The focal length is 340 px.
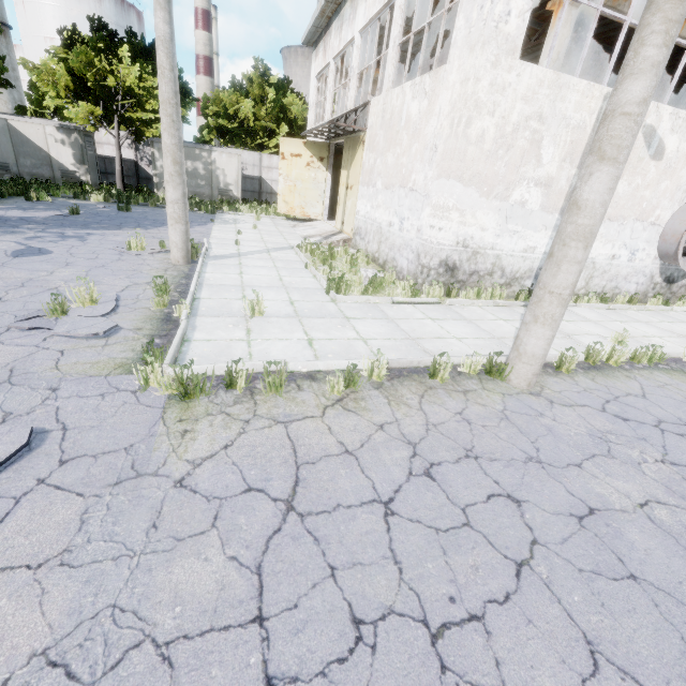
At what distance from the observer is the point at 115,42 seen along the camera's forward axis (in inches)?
889

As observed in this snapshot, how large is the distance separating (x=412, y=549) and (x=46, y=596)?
8.00ft

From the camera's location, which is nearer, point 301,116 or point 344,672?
point 344,672

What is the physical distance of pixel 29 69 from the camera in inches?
675

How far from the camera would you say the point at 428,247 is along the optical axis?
9070mm

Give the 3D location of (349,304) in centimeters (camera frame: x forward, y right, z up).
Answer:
(790, 16, 88)

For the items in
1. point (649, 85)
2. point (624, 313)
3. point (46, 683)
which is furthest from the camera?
point (624, 313)

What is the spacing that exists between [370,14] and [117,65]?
13883mm

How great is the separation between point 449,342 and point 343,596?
5.02 meters

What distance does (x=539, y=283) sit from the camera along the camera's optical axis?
4.87 m

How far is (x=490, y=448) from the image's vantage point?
12.9 feet

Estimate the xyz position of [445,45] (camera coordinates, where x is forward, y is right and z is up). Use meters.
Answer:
(18.98, 5.67, 16.46)

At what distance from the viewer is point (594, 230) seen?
14.2 ft

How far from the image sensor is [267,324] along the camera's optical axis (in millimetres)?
6301

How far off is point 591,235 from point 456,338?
296 centimetres

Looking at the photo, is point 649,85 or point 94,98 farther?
point 94,98

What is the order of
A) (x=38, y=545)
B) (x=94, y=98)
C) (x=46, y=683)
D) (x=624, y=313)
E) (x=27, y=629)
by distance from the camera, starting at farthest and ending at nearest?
(x=94, y=98)
(x=624, y=313)
(x=38, y=545)
(x=27, y=629)
(x=46, y=683)

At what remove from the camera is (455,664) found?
6.79 ft

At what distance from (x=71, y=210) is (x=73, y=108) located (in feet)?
35.5

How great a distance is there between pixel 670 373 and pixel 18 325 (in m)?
11.1

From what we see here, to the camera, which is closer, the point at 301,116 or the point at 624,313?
the point at 624,313

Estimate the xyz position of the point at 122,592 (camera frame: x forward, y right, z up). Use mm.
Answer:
(2184, -1402, -1587)

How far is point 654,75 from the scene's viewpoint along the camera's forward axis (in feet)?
12.0
